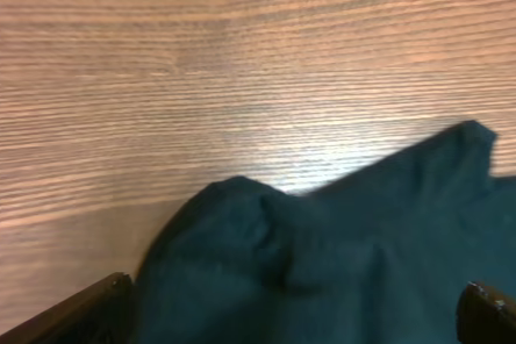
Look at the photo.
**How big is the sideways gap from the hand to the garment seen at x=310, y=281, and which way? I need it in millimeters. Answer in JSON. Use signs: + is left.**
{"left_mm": -7}

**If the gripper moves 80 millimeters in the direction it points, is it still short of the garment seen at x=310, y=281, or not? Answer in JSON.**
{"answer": true}

